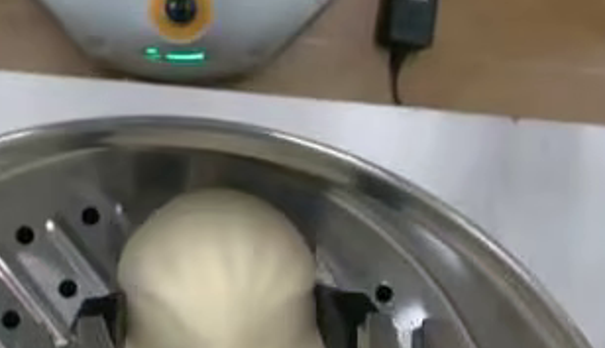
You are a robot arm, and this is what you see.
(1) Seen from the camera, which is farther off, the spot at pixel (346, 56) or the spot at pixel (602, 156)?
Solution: The spot at pixel (346, 56).
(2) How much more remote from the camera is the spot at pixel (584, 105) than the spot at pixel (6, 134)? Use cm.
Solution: 113.4 cm.
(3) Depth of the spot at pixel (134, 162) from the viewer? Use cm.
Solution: 22.7 cm.
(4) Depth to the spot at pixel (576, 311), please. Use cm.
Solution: 43.6 cm.
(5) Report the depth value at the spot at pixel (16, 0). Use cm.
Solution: 104.5 cm.
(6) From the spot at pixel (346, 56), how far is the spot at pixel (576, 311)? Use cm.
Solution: 81.4 cm.
